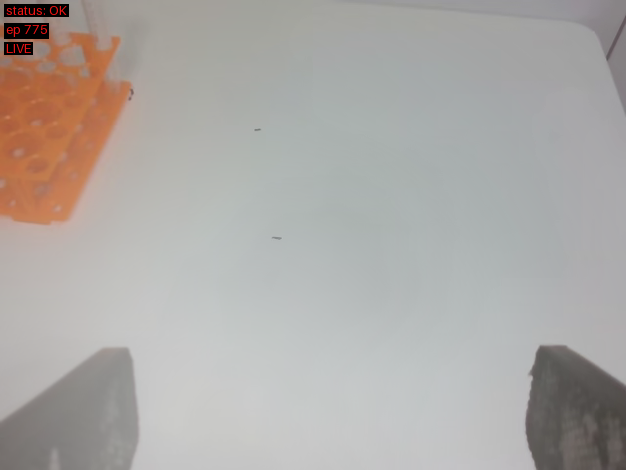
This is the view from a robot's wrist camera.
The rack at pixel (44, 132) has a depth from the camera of 334 millimetres.
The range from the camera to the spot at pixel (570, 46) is 510 millimetres.
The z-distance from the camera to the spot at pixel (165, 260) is 345 millimetres.
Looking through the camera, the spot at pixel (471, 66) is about 483 millimetres away.
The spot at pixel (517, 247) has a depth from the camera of 362 millimetres.
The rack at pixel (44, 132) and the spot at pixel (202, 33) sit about 219 millimetres from each other.
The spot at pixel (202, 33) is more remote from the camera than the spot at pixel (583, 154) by 78 millimetres.
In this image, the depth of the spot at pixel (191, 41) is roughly 490 millimetres.
